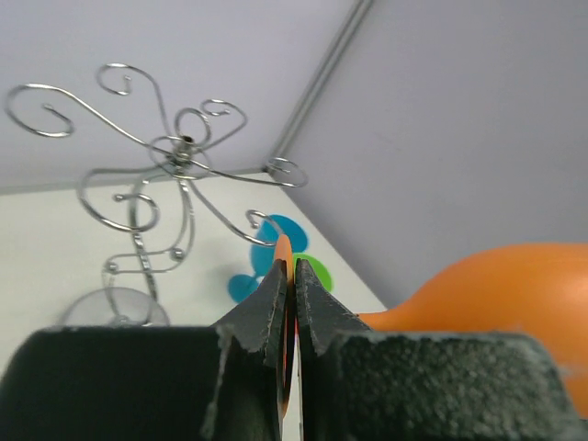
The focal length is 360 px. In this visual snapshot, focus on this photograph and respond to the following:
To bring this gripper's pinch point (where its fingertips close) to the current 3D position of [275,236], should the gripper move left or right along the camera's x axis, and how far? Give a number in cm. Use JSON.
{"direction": "left", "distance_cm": 3.3}

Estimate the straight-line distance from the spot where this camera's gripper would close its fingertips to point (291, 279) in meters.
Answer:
0.03

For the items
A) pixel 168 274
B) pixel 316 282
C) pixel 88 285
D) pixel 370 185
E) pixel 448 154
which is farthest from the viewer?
pixel 370 185

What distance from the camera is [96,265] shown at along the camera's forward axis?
56.5 cm

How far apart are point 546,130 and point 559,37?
14.3cm

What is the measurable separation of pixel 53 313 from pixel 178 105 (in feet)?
1.41

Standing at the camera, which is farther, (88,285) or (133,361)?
(88,285)

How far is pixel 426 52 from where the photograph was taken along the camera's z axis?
0.72 m

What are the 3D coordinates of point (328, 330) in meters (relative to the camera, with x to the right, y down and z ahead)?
(0.007, 0.023, 0.077)

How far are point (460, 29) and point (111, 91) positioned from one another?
0.64 m

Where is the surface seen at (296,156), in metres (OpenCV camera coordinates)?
(0.005, -0.188, 1.004)

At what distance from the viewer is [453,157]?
2.371 feet

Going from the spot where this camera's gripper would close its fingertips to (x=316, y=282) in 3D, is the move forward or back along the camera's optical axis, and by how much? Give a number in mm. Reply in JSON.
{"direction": "back", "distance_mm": 34}

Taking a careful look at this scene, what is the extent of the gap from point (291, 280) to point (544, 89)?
67.7 centimetres

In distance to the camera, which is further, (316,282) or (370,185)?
(370,185)

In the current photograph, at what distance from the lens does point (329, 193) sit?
3.115 feet

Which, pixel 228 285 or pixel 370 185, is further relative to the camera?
pixel 370 185

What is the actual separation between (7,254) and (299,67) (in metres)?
0.68

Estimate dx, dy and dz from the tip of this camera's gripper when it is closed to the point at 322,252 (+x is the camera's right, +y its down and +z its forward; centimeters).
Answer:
(6.9, 5.0, 73.1)

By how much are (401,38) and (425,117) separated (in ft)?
0.58

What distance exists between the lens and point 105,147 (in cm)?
66.7

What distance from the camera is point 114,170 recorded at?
697mm

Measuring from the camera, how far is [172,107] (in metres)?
0.70

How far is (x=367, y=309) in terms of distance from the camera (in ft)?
2.66

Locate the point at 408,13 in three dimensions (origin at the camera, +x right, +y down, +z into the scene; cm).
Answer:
(23.6, -43.6, 73.8)

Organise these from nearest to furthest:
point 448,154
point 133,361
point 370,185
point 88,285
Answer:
point 133,361 < point 88,285 < point 448,154 < point 370,185

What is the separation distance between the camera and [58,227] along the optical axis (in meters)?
0.58
